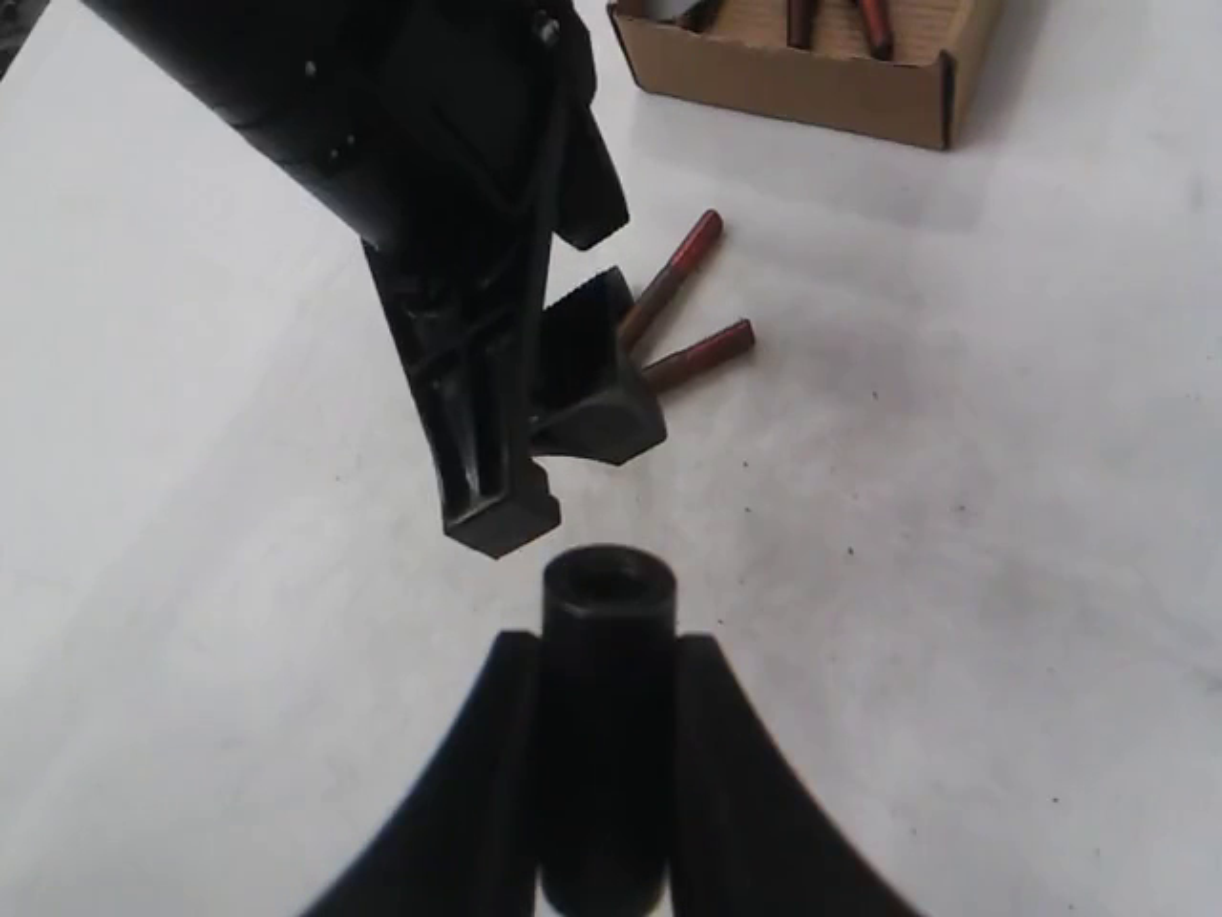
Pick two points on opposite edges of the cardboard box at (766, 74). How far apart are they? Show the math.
Physical span ≈ 13.2 cm
Edges: (632, 74), (978, 74)
Span in pixels = 978 - 632 = 346 px
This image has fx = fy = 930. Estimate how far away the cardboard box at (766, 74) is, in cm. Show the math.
Depth = focal length · physical span / span in pixels = 930 · 13.2 / 346 = 35.5 cm
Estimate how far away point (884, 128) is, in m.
0.336
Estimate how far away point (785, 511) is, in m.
0.293
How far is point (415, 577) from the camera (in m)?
0.336
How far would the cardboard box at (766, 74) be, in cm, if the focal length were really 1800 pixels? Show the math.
Depth = focal length · physical span / span in pixels = 1800 · 13.2 / 346 = 68.7 cm
